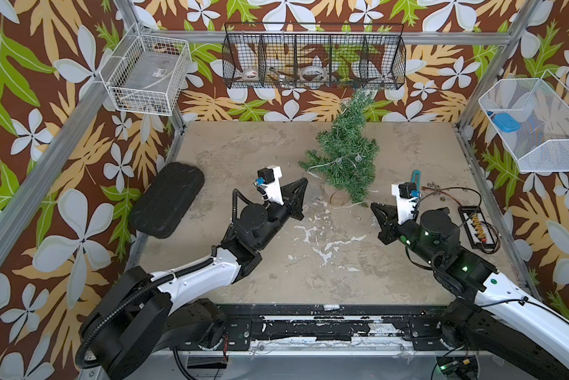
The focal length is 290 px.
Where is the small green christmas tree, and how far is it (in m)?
(346, 156), 0.786 m
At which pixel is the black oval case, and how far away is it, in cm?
(161, 207), 91.1 cm
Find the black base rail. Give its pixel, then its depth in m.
(397, 326), 0.774 m
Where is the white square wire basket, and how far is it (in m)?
(147, 73), 0.875 m
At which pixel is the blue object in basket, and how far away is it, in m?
(504, 121), 0.881 m
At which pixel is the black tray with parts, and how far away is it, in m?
(474, 218), 0.947 m
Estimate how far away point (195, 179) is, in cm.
98.6
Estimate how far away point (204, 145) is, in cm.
117.3
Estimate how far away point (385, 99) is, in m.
1.175
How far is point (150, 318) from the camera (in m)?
0.419
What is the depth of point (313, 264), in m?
0.874
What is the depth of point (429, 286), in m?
0.838
